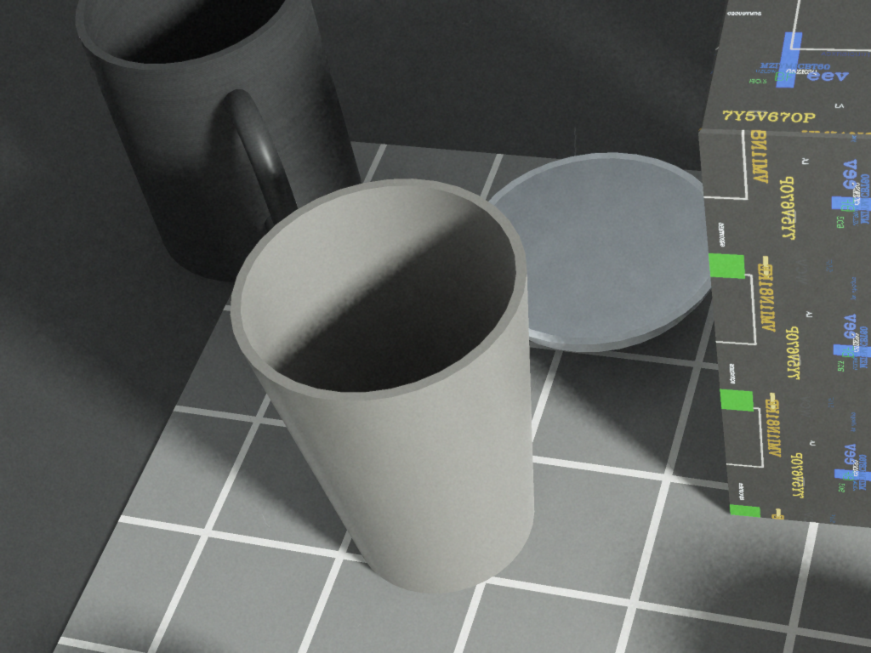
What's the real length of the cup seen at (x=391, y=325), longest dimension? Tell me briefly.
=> About 129 millimeters, I think.
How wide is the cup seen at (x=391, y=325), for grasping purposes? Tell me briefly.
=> Looks like 78 millimeters.
